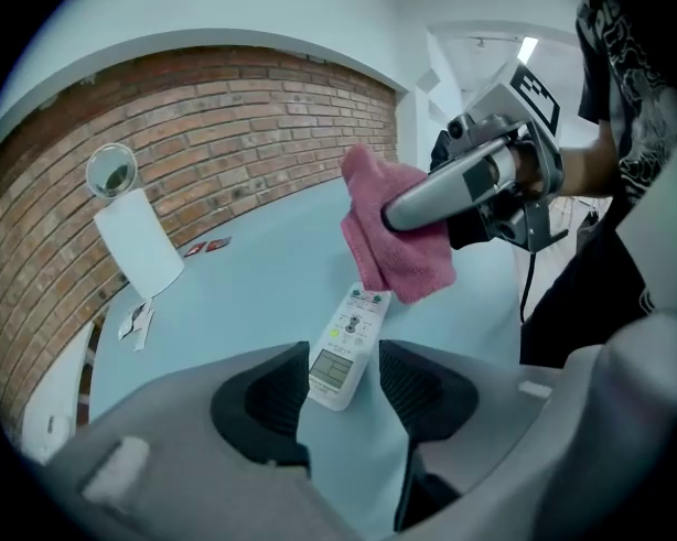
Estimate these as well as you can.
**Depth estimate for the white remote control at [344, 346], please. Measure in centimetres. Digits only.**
13.8

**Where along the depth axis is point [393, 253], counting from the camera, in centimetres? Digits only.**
11.5

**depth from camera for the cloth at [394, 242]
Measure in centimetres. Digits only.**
11.5

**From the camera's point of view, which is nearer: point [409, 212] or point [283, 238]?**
point [409, 212]

